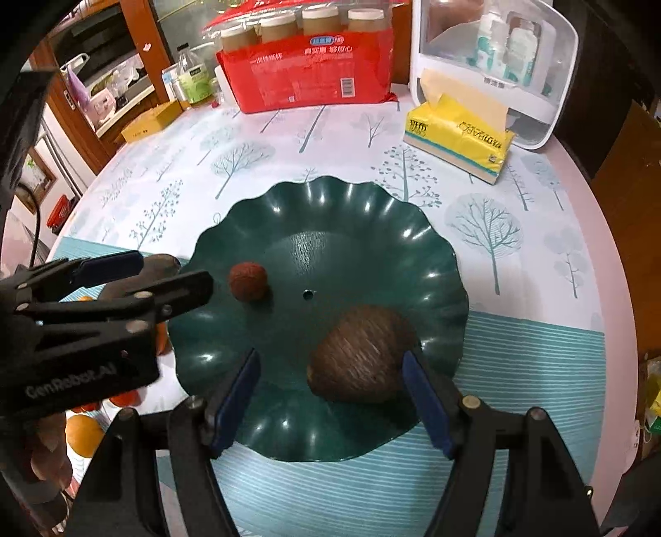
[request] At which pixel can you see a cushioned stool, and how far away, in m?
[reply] Can't see any cushioned stool
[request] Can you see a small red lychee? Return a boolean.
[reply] True
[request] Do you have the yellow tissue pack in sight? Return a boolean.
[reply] True
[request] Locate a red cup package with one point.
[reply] x=310, y=70
